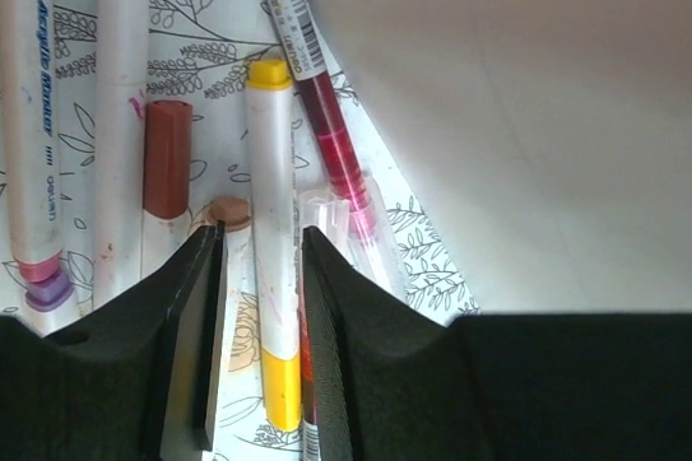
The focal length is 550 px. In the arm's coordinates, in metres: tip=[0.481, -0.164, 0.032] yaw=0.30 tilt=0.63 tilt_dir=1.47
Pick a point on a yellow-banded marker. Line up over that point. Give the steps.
Yellow-banded marker: pixel (268, 94)
Going straight down, the gripper lands at: (250, 214)
Gap right in the picture ≈ 0.004 m
Gap up in the picture ≈ 0.036 m
Picture right, in the arm's axes = (cos(yaw), sin(yaw)) = (cos(0.30), sin(0.30)) = (0.955, 0.296)
Picture up, in the arm's axes = (-sin(yaw), cos(yaw)) = (-0.296, 0.955)
Move = gap right × picture right + gap up × picture up = 0.004 × (0.955, 0.296) + 0.036 × (-0.296, 0.955) = (-0.007, 0.036) m
New position = tip + move = (0.481, -0.164) + (-0.007, 0.036) = (0.474, -0.128) m
Length of the move = √((-0.007)² + 0.036²) = 0.037 m
Lined up before the move (within 0.02 m)? 0.037 ≥ 0.02, so no
